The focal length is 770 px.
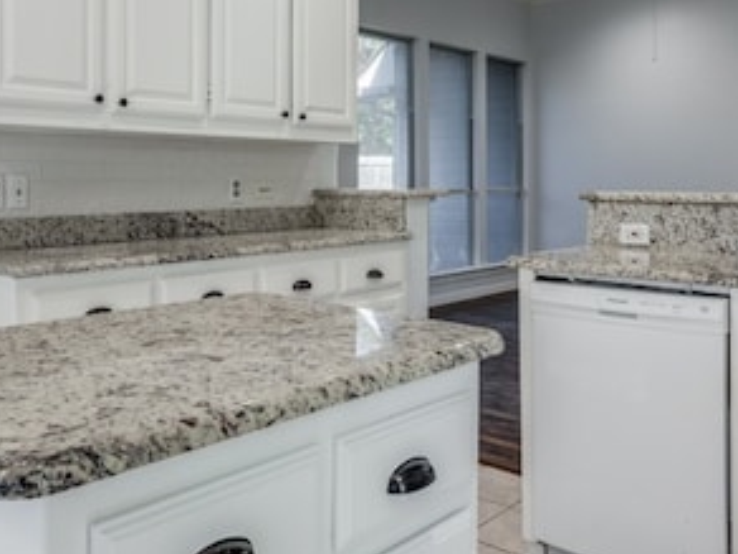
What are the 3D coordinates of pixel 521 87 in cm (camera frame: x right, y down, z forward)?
(156, -194, 759)

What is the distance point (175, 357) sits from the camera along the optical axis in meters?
1.06

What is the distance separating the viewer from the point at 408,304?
3509 millimetres

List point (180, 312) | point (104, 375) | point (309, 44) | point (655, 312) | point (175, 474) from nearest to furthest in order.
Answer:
point (175, 474), point (104, 375), point (180, 312), point (655, 312), point (309, 44)

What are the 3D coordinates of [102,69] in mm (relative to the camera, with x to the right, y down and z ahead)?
(-880, -690, 2488)

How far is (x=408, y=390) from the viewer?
106 centimetres

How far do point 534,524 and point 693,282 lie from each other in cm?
92

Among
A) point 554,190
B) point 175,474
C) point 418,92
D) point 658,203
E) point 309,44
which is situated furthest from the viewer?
point 554,190

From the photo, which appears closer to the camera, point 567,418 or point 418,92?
point 567,418

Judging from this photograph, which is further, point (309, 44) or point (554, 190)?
point (554, 190)

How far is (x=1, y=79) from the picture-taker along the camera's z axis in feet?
7.43

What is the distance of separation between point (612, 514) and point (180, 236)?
6.27 feet

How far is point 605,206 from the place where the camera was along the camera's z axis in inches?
105

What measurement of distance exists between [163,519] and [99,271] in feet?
5.53

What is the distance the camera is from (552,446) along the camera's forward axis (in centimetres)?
231

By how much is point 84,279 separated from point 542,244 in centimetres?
608

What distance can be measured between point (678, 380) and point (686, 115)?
5.34 m

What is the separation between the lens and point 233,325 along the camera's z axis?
127cm

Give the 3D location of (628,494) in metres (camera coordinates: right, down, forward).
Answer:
(0.70, 0.57, 2.17)

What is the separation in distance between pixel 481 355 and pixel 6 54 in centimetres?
186

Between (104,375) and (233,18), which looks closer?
(104,375)

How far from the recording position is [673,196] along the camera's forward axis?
2480 mm

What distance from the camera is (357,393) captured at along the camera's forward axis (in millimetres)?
952
